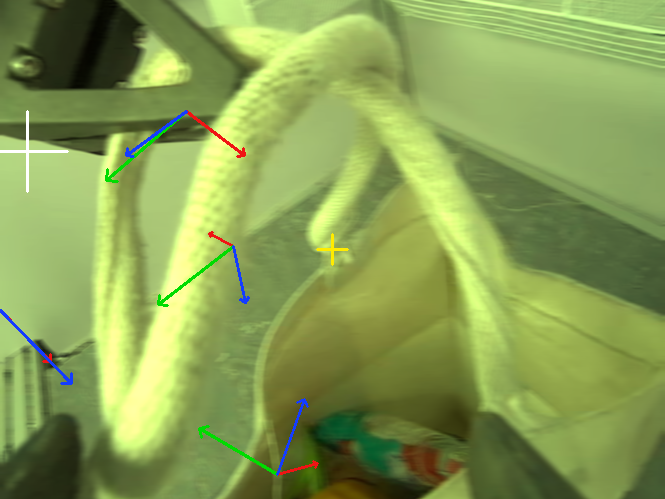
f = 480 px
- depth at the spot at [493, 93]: 0.709 metres.
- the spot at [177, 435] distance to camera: 0.097 metres.
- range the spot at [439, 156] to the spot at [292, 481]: 0.337 metres.
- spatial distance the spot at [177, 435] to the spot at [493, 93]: 0.712 metres.
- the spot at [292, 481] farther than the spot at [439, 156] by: 0.269 metres.
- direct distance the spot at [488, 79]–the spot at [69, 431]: 0.719 metres.
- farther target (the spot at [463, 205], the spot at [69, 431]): The spot at [463, 205].
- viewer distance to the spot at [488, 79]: 0.701 metres.
